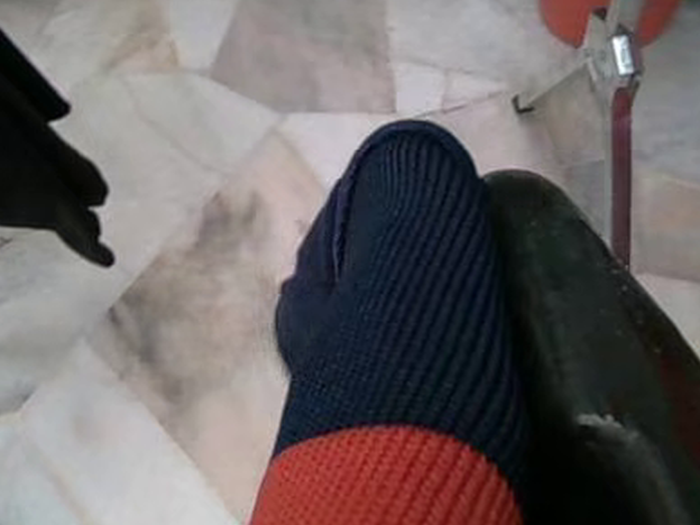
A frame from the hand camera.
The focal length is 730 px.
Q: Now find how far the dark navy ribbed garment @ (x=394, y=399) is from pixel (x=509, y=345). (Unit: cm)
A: 1.3 cm
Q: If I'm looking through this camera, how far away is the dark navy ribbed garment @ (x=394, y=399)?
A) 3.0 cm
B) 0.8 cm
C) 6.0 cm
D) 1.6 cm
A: C
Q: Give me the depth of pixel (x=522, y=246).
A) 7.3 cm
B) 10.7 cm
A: A
